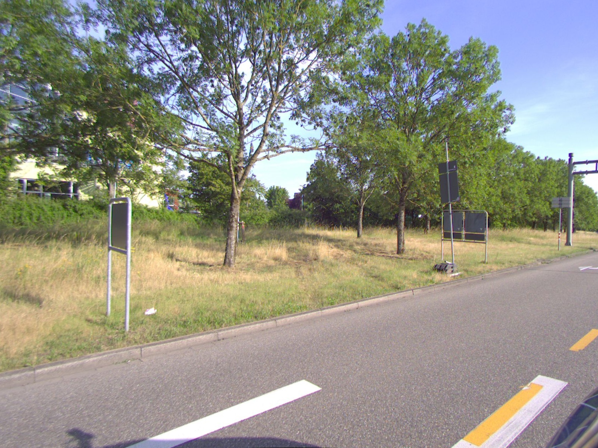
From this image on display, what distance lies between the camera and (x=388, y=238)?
25.0 meters

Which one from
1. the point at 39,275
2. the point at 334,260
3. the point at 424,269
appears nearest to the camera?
the point at 39,275

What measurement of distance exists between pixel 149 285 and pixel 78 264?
1.85 m

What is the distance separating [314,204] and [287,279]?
2935cm

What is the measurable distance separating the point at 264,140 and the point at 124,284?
6.25m

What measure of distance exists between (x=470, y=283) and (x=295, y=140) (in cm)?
655

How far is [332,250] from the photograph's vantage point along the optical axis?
17203 millimetres

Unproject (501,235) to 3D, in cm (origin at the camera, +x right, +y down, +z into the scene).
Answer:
(1743, 98, 3230)

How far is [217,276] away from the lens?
9.17 metres

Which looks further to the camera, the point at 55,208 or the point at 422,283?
the point at 55,208

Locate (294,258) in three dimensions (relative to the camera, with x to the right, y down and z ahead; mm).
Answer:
(-190, 1282, 14172)

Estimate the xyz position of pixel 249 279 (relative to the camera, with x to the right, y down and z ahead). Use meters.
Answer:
(-1.23, 1.31, 9.16)

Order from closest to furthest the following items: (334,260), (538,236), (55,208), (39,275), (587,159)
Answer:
(39,275)
(334,260)
(55,208)
(587,159)
(538,236)

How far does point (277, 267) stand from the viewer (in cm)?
1127

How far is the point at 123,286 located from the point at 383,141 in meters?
7.64

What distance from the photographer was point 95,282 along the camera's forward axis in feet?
26.4

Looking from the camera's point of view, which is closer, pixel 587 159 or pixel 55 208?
pixel 55 208

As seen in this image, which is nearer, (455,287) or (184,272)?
(455,287)

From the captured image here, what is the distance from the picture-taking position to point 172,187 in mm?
29078

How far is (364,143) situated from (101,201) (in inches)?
858

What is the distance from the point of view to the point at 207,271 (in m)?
10.4

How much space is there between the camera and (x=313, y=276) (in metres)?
10.1

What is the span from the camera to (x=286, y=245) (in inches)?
649
